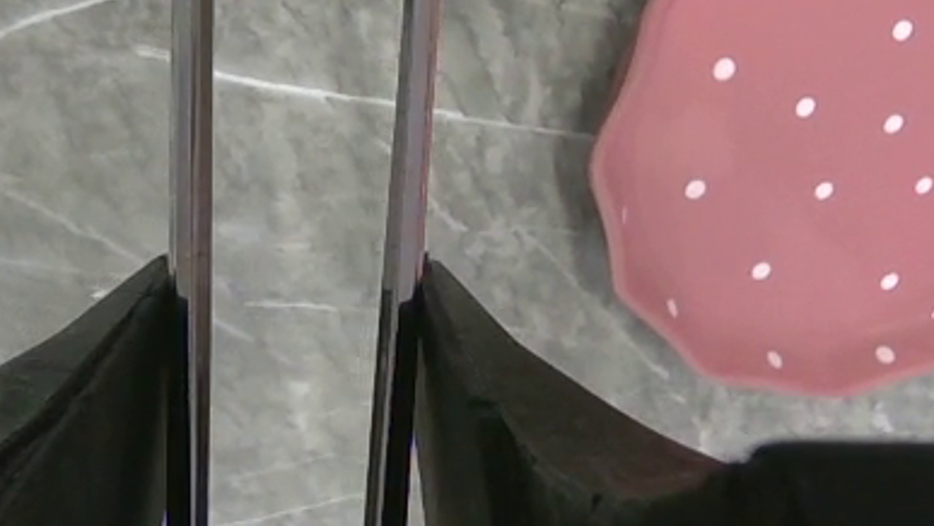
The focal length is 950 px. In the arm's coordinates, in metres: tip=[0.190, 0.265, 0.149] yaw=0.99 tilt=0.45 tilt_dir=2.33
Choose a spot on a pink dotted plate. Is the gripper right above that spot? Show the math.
Pink dotted plate: at (838, 182)
Where the gripper would land: (264, 21)
Offset right in the image ≈ 0.186 m
Offset up in the image ≈ -0.059 m
Image right, in the arm's axes = (cos(yaw), sin(yaw)) = (cos(0.99), sin(0.99)) = (0.549, 0.836)
Image up, in the arm's axes = (-sin(yaw), cos(yaw)) = (-0.836, 0.549)
Move = offset right * image right + offset up * image up = 0.186 * (0.549, 0.836) + (-0.059) * (-0.836, 0.549) = (0.151, 0.123) m
New position = tip + move = (0.190, 0.265) + (0.151, 0.123) = (0.341, 0.388) m
Distance to move = sqrt(0.151^2 + 0.123^2) = 0.195 m
Lined up (within 0.02 m)? 0.195 >= 0.02, so no
